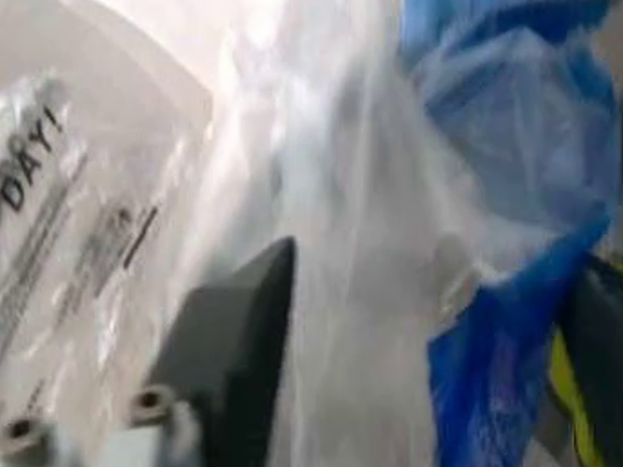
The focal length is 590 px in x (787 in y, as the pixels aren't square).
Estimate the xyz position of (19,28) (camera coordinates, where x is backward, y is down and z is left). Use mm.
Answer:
(-346, -84, 159)

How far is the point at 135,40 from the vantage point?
0.380 m

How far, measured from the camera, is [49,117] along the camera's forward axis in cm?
37.1

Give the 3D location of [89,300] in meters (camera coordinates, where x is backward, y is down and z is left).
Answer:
(-0.401, 0.034, 0.143)

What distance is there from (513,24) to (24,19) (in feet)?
0.951

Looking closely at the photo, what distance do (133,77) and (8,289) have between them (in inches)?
4.79

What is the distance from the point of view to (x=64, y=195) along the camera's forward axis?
1.258 ft

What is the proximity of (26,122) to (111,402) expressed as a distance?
14.5 centimetres

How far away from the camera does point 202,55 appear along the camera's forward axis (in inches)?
17.74

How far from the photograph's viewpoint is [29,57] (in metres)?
0.357

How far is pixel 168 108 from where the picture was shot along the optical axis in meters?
0.404

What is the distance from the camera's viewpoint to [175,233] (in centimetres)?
42.2

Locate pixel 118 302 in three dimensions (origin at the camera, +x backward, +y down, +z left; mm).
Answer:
(-412, 36, 128)

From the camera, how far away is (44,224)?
0.380 metres

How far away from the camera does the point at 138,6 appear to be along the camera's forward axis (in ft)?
1.363
